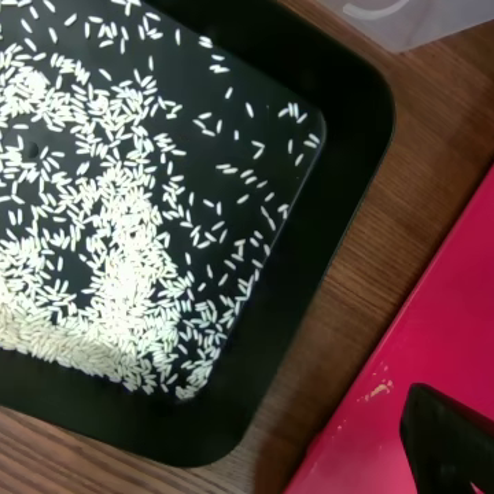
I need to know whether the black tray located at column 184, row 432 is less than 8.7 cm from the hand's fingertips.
No
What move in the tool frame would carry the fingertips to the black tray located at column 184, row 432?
Left 0.2 cm, down 9.6 cm and forward 7.7 cm
